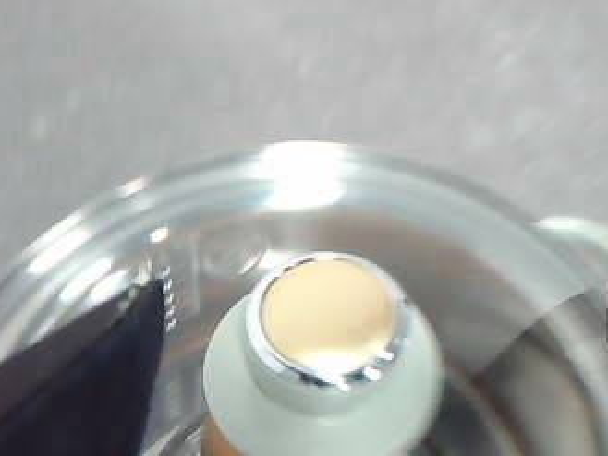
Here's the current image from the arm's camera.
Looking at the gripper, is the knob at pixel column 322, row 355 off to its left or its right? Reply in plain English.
Going by the photo, left.

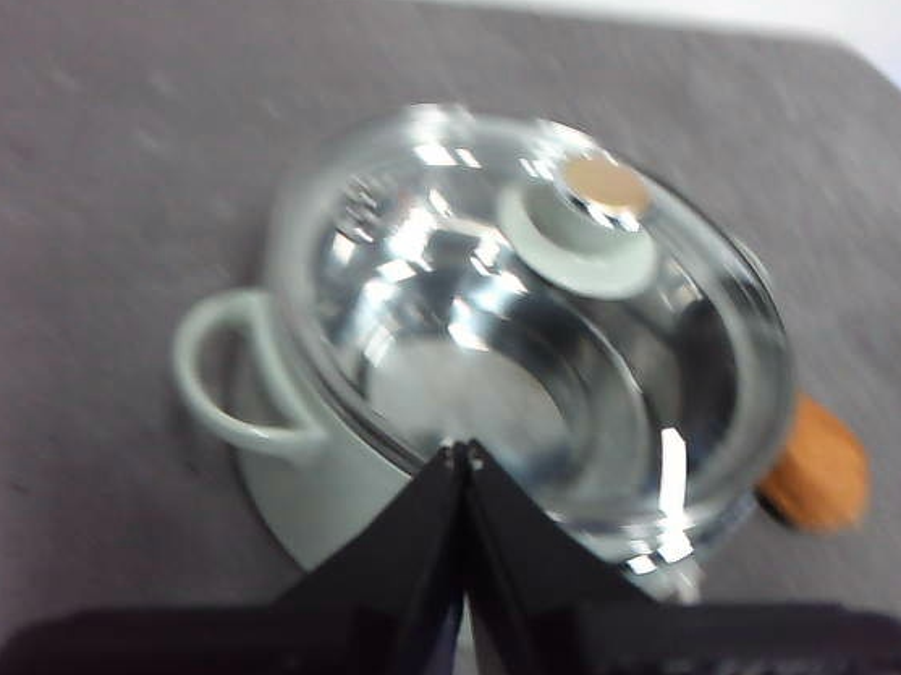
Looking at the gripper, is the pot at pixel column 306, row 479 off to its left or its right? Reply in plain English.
Going by the photo, left.

